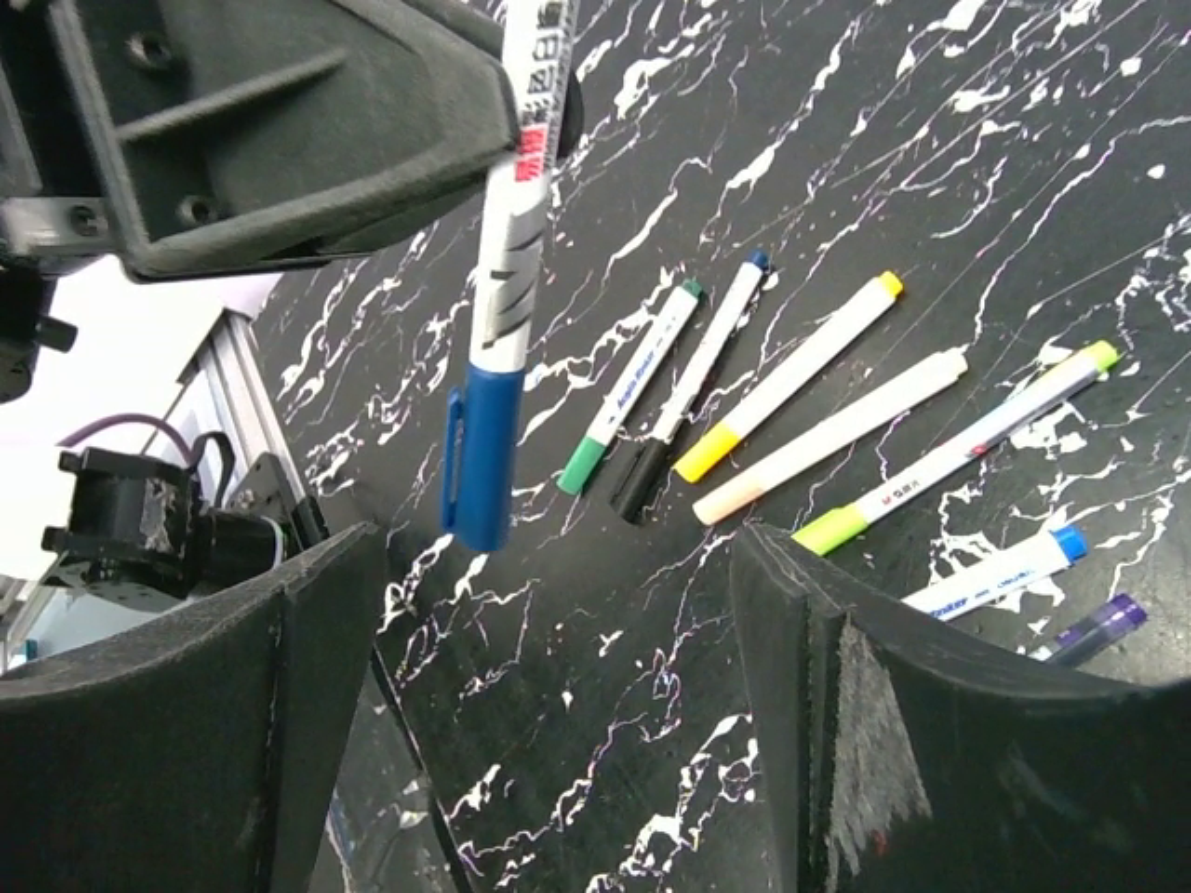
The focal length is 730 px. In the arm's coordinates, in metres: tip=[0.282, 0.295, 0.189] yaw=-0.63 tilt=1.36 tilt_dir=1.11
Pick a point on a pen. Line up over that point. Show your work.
Pen: pixel (540, 28)
Going straight down, the gripper lands at: (846, 644)
Offset right in the picture ≈ 0.044 m, after correcting for the viewing angle (in raw pixels, the point is left of the landing spot)
Offset up in the picture ≈ 0.052 m
Picture right, in the arm's axes = (cos(yaw), sin(yaw)) = (cos(-0.63), sin(-0.63)) = (0.808, -0.589)
Picture up, in the arm's axes = (-sin(yaw), cos(yaw)) = (0.589, 0.808)
Move = offset right × picture right + offset up × picture up = 0.044 × (0.808, -0.589) + 0.052 × (0.589, 0.808) = (0.066, 0.016) m
Target = tip + move = (0.282, 0.295) + (0.066, 0.016) = (0.348, 0.311) m
Distance to move = √(0.066² + 0.016²) = 0.068 m
Lined up already (within 0.02 m)? 0.068 ≥ 0.02, so no
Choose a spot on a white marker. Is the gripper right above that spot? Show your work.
White marker: pixel (940, 371)
Going straight down, the gripper lands at: (846, 644)
Offset right in the picture ≈ 0.054 m
Offset up in the picture ≈ 0.094 m
Picture right, in the arm's axes = (cos(yaw), sin(yaw)) = (cos(-0.63), sin(-0.63)) = (0.808, -0.589)
Picture up, in the arm's axes = (-sin(yaw), cos(yaw)) = (0.589, 0.808)
Move = offset right × picture right + offset up × picture up = 0.054 × (0.808, -0.589) + 0.094 × (0.589, 0.808) = (0.099, 0.044) m
Target = tip + move = (0.282, 0.295) + (0.099, 0.044) = (0.381, 0.339) m
Distance to move = √(0.099² + 0.044²) = 0.108 m
Lined up (within 0.02 m)? 0.108 ≥ 0.02, so no
